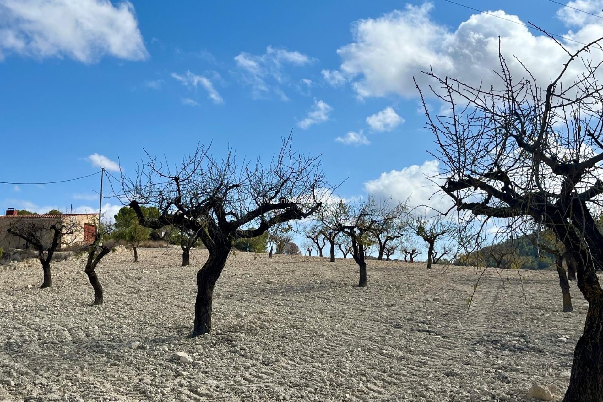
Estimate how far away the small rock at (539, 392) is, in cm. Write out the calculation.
Edges: (527, 392), (552, 396)
Physical size ≈ 30.2 cm
Apparent size = √((552 − 527)² + (396 − 392)²) = 25 px
Focal length ≈ 490 px
Distance = focal length × physical size / apparent size = 490 × 30.2 / 25 = 591.9 cm
